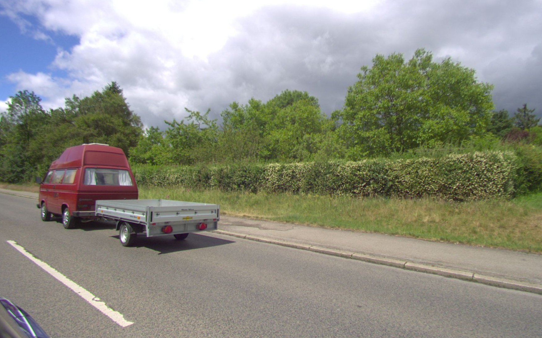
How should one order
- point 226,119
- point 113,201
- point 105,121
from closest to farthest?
1. point 113,201
2. point 226,119
3. point 105,121

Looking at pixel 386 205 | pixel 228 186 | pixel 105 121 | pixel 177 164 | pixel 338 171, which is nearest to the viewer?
pixel 386 205

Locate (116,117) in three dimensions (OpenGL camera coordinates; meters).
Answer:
(-17.87, 5.76, -35.92)

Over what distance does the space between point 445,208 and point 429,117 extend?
8634 millimetres

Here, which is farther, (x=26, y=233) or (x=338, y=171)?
(x=338, y=171)

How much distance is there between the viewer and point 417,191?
11165 mm

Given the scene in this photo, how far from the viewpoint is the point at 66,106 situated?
40.3 metres

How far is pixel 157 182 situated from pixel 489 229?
1973 cm

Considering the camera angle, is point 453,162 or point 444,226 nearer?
point 444,226

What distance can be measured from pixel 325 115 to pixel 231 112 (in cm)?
920

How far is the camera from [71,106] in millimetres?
40353

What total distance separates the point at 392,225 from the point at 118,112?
36697mm

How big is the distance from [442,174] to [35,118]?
7070cm

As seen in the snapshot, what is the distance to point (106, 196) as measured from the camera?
26.1 feet

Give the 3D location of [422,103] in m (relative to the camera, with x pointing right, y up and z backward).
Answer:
(8.07, 3.41, -16.47)

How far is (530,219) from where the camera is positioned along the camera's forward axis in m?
8.56

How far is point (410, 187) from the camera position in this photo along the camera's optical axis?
11.3m

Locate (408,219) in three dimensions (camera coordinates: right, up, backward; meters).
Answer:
(4.52, -1.64, -10.18)

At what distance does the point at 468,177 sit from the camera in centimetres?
1013

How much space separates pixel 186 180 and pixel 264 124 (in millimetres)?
10124

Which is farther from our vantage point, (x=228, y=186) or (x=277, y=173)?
(x=228, y=186)

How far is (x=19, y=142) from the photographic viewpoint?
158 feet

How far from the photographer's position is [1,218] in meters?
11.3
